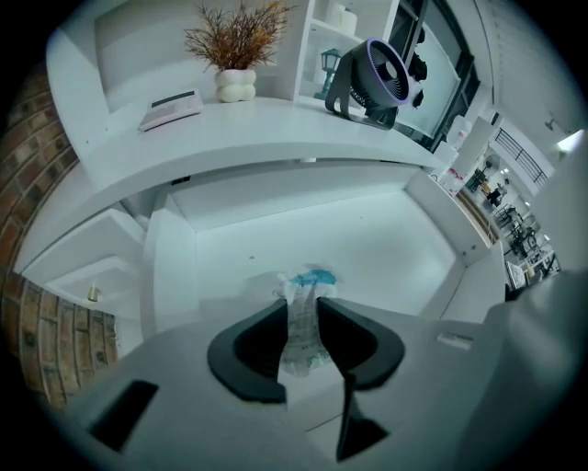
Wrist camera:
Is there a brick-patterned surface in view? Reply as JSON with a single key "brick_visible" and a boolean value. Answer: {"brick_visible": true}
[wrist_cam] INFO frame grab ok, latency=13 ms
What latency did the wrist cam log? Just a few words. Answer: 13 ms latency
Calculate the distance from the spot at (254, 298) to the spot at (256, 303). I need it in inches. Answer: A straight line from the spot at (254, 298) to the spot at (256, 303) would be 0.2 inches long.
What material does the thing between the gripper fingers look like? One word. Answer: Plastic
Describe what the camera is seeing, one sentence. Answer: A black two-fingered gripper with a crinkly clear-and-blue item between its jaws is over an open white drawer, below a white desktop with a dried plant in a white pot and a dark fan.
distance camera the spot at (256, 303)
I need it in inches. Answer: From where the picture was taken, the spot at (256, 303) is about 5.7 inches away.
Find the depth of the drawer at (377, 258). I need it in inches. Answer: The estimated depth of the drawer at (377, 258) from the camera is 7.7 inches.
